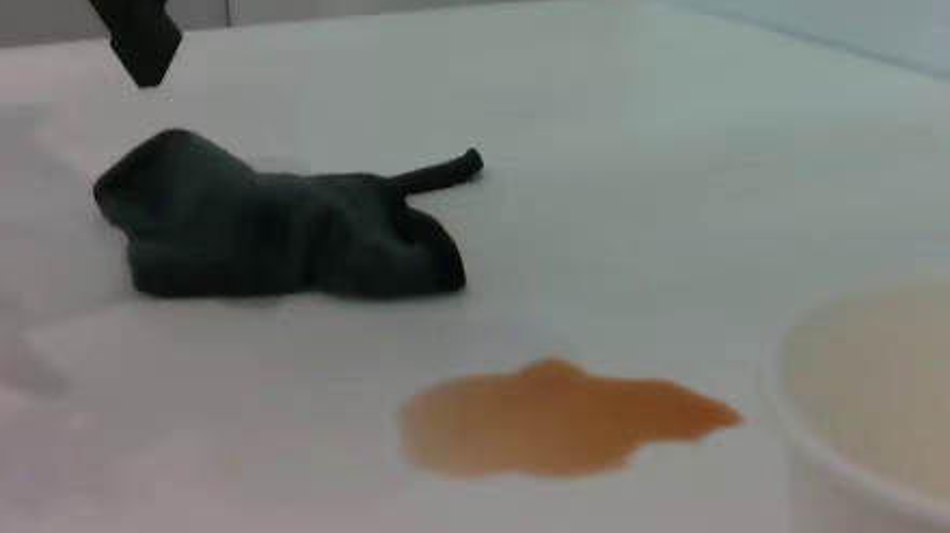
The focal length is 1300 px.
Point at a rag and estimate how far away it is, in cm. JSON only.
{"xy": [270, 227], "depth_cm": 39.0}
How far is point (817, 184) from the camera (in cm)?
51.2
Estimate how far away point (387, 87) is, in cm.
64.5
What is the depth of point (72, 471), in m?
0.30
